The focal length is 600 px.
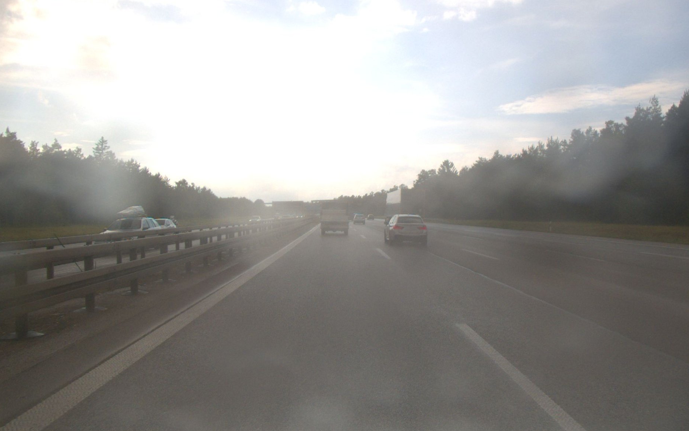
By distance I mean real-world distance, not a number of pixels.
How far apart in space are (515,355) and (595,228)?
55713 mm

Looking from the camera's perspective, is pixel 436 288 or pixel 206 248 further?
pixel 206 248

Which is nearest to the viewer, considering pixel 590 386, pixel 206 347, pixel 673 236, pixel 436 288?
pixel 590 386

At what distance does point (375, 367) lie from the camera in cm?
602

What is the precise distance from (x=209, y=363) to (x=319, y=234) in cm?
3525

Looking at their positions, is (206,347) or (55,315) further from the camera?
(55,315)

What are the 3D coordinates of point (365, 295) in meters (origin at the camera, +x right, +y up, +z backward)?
(0.38, -1.44, -11.28)

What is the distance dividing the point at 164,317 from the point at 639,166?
60.3 metres

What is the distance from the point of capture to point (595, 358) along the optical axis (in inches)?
250

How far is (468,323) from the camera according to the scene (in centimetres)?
847

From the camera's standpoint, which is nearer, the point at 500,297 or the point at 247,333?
the point at 247,333

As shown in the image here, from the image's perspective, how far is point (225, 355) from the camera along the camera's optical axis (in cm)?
659

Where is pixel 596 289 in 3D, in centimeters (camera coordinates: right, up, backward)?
(525, -147, -1239)

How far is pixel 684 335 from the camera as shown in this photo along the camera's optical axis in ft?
25.1

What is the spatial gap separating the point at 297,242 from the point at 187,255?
699 inches

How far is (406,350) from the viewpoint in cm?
672

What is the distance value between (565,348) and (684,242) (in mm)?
32973

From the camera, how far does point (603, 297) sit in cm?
1113

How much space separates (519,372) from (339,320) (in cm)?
343

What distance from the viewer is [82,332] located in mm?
7732

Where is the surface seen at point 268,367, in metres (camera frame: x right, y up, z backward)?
(-0.76, -1.45, -6.01)

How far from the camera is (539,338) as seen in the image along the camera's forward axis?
24.3ft

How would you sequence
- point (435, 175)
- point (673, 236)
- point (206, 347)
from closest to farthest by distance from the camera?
point (206, 347) → point (673, 236) → point (435, 175)
